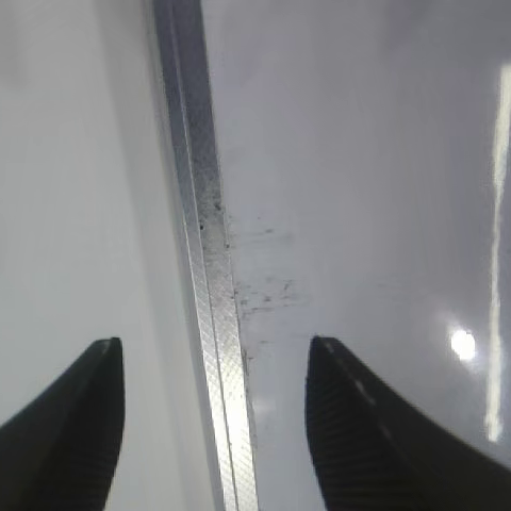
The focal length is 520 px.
Are my finger tips less than 6 in off from the silver frame strip at (179, 26)?
(1) Yes (2) No
(1) Yes

